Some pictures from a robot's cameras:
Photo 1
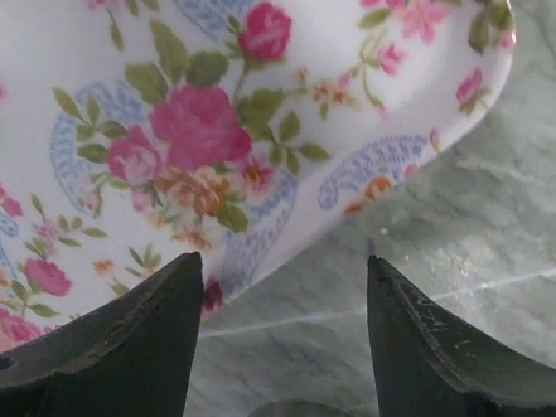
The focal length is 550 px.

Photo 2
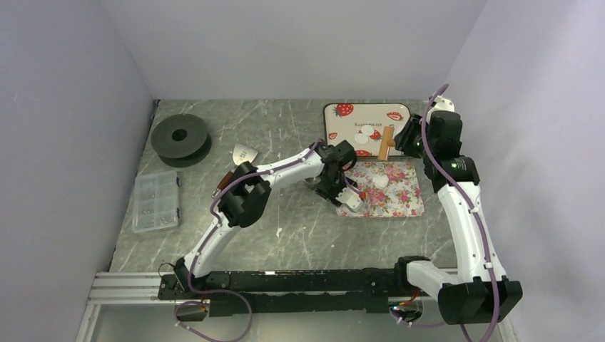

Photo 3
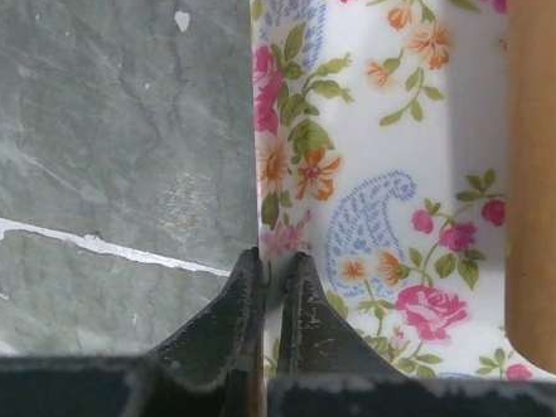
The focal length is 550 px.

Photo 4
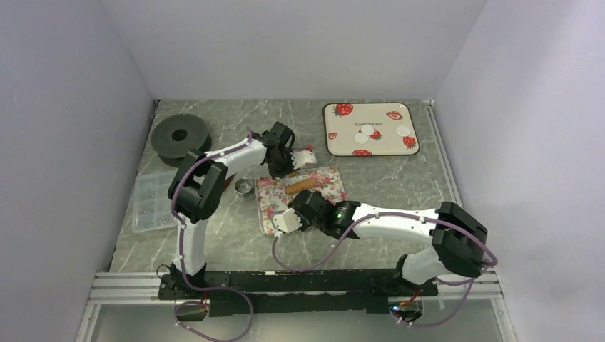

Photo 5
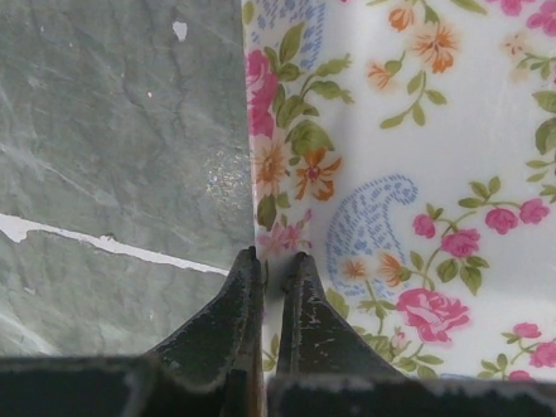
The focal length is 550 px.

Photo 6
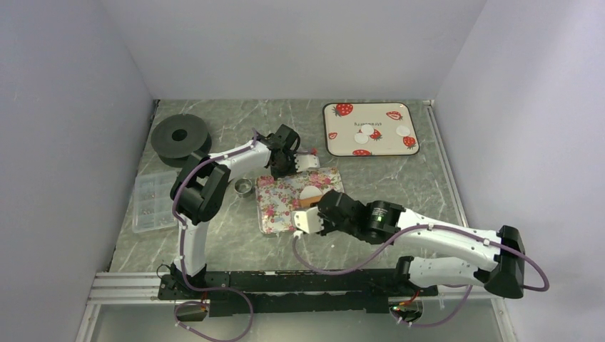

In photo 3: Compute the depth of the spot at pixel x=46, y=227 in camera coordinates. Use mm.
166 mm
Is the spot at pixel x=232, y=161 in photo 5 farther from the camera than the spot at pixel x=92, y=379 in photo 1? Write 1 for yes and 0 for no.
1
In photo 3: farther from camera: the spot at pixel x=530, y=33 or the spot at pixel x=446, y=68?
the spot at pixel x=446, y=68
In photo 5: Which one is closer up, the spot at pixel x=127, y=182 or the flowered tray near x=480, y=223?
the flowered tray near x=480, y=223
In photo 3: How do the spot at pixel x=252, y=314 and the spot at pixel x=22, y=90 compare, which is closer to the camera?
the spot at pixel x=252, y=314
